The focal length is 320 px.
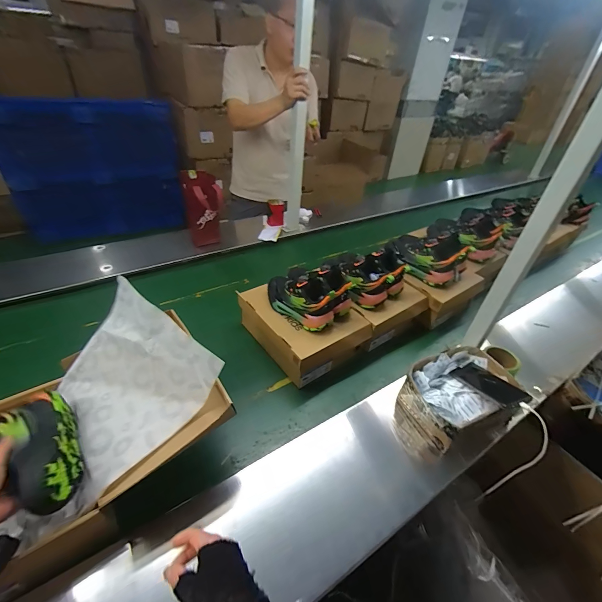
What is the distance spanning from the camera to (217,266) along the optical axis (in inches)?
49.78

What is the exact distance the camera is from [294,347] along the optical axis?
771 mm

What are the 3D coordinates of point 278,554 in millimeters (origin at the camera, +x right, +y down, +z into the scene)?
(-37, 423, 532)

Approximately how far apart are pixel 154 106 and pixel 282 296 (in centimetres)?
221.3

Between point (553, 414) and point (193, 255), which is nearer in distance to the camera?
point (553, 414)

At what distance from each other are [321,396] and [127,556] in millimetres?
476

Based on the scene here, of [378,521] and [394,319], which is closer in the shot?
[378,521]

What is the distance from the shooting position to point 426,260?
1.002 meters

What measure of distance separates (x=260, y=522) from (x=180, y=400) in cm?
26.1

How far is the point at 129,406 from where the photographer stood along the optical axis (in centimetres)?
60.6

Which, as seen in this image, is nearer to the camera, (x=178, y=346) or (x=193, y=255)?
(x=178, y=346)

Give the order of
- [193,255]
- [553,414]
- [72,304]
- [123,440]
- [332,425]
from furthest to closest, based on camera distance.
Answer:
1. [193,255]
2. [72,304]
3. [553,414]
4. [332,425]
5. [123,440]

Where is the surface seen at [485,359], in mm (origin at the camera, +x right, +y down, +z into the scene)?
(460, 146, 797)

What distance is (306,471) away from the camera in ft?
2.186

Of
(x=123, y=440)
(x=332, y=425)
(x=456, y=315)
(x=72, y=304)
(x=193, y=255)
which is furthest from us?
(x=193, y=255)

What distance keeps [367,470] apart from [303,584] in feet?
0.809

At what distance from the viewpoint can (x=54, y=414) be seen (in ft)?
1.756

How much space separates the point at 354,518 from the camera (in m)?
0.596

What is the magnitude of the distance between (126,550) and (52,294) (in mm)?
859

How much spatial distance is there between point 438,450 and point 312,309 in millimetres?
423

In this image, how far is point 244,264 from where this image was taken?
1.305 metres

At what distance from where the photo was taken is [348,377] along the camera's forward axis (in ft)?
2.861

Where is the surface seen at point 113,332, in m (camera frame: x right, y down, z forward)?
(-0.372, 0.062, 0.634)
